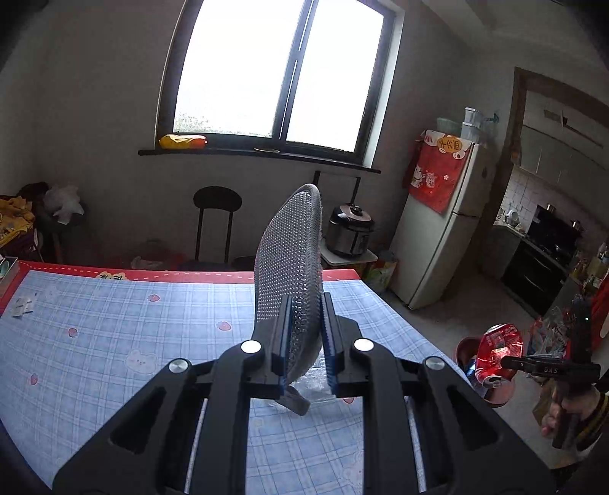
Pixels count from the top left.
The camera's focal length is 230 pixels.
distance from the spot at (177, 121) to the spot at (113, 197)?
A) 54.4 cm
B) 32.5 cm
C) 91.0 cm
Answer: A)
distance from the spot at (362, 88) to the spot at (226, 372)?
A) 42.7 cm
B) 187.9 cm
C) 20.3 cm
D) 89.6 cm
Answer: B)
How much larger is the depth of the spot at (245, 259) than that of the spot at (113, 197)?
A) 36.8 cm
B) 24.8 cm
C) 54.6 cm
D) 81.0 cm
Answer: C)
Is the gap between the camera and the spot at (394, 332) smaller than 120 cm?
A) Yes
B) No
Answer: A)
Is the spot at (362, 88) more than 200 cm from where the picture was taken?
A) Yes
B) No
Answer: B)
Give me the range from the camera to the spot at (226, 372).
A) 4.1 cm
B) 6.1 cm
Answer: B)
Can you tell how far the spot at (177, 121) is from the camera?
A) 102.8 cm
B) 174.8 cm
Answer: A)
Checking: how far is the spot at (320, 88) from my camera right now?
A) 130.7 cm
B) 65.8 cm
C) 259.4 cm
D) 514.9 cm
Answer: A)
